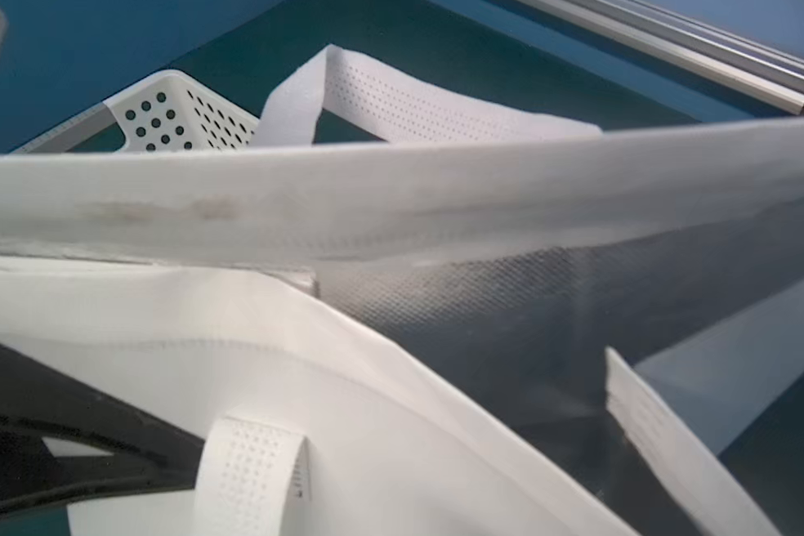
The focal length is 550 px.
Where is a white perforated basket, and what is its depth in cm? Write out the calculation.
Position in the image: (175, 116)
Edges: (112, 112), (240, 108)
Span in the image = sqrt((240 - 112)^2 + (112 - 108)^2) = 128 px
Physical span ≈ 11.4 cm
Distance = focal length * physical span / span in the image = 550 * 11.4 / 128 = 49.0 cm
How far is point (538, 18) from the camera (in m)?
0.607
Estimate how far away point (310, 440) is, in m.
0.131
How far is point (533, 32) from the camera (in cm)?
62.6
